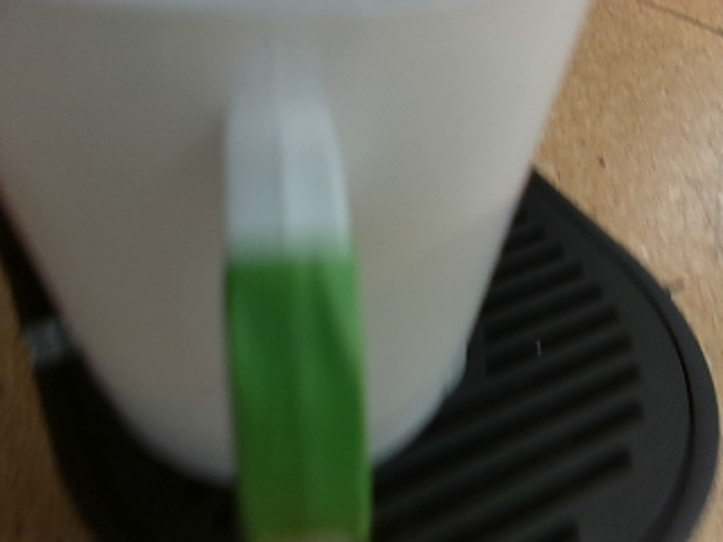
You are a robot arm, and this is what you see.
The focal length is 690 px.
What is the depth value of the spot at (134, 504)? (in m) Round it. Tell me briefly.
Seen from the camera, the spot at (134, 504) lies at a depth of 0.10 meters.
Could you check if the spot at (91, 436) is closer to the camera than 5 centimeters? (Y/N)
N
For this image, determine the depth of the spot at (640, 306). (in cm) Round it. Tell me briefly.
The spot at (640, 306) has a depth from the camera of 14 centimeters.
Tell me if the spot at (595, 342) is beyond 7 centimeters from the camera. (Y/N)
Y
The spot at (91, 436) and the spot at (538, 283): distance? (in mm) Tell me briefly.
The real-world distance between the spot at (91, 436) and the spot at (538, 283) is approximately 88 millimeters.
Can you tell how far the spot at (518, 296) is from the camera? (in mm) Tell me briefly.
The distance between the lens and the spot at (518, 296) is 138 millimeters.
